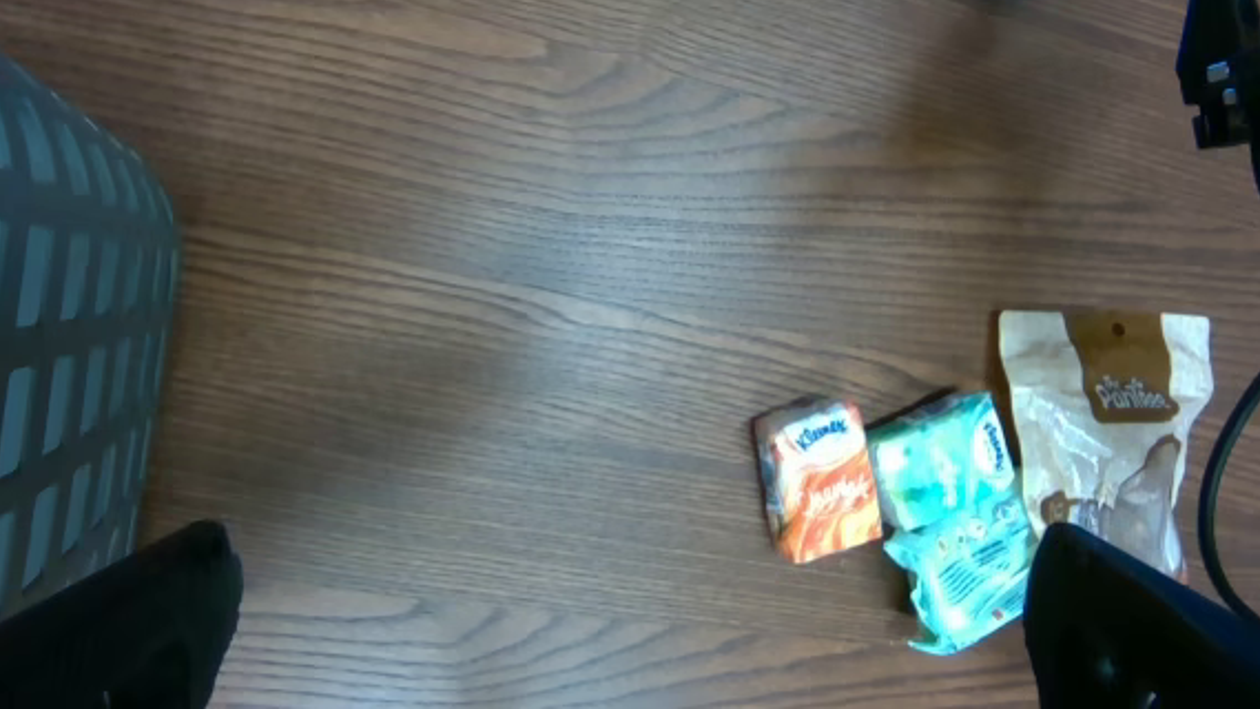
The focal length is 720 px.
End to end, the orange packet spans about 7.8cm.
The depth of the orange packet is 36.1cm.
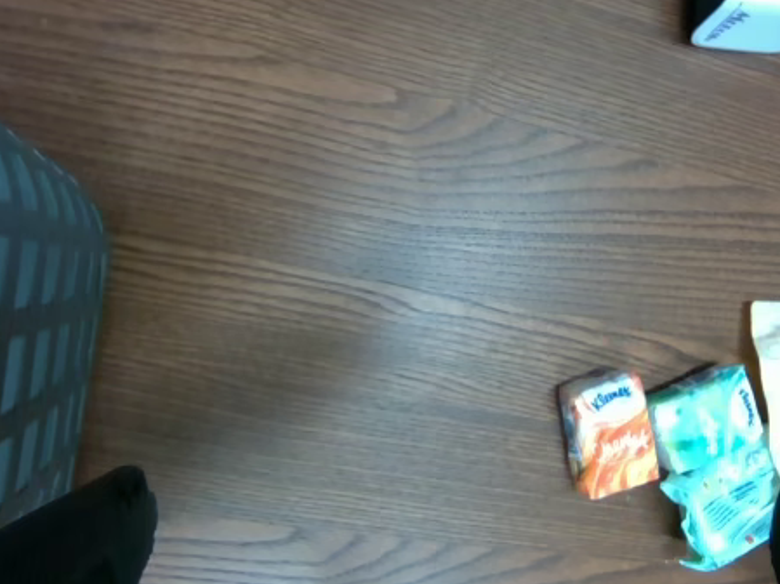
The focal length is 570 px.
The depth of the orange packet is 36.1cm.
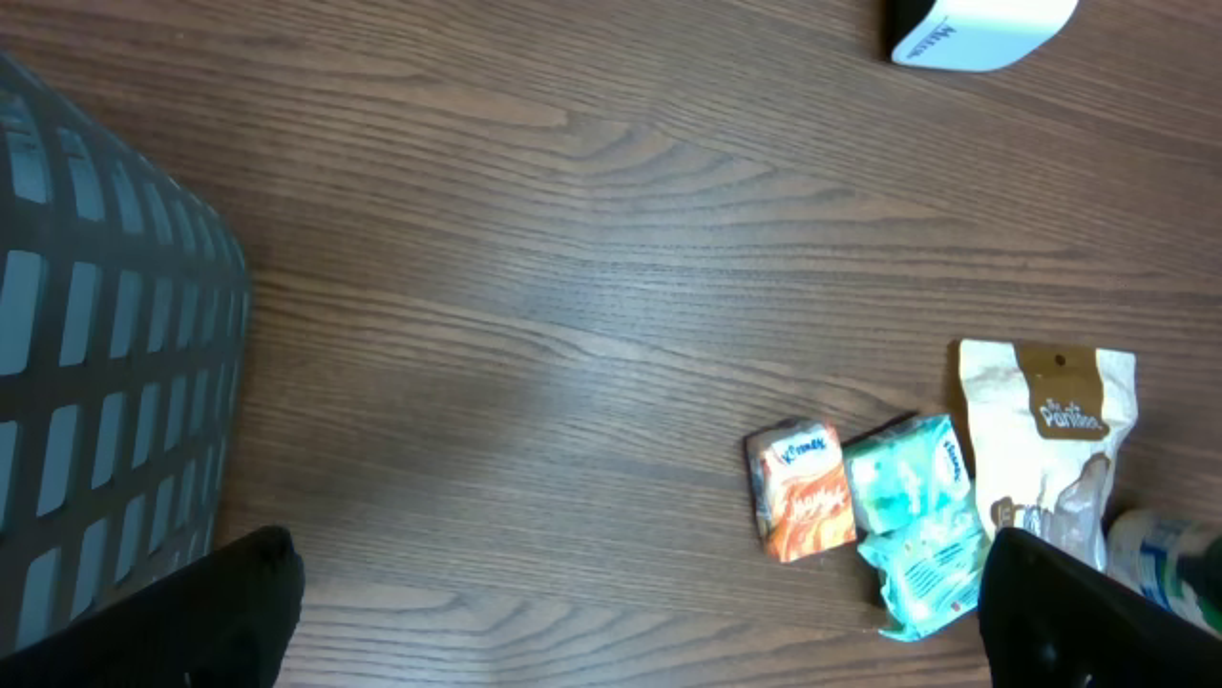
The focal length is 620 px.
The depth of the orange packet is 36.2cm.
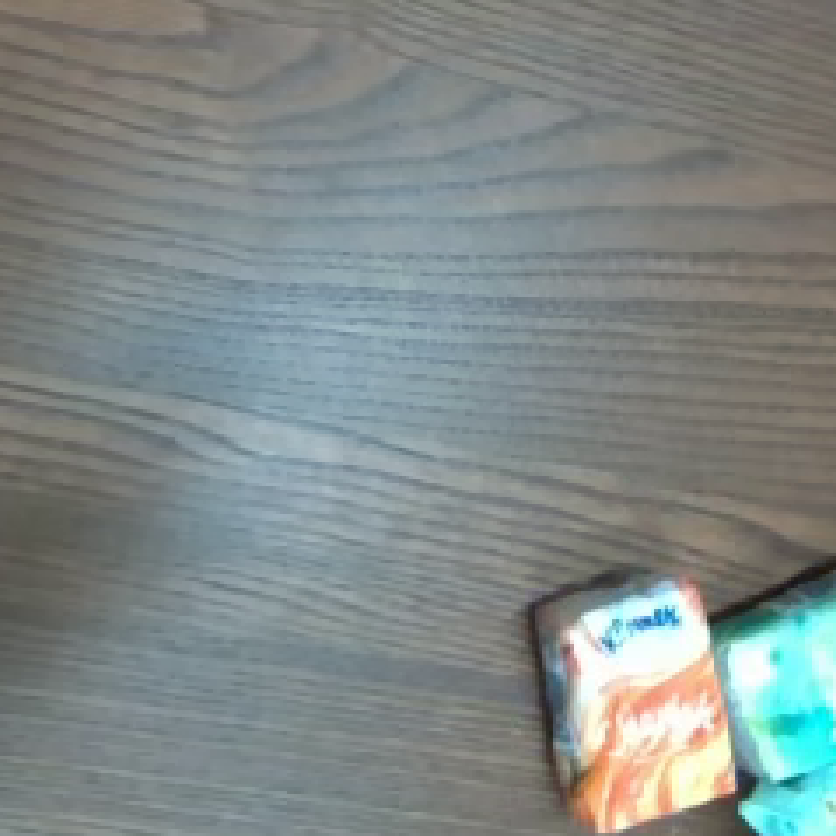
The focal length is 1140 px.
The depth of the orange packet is 36.2cm.
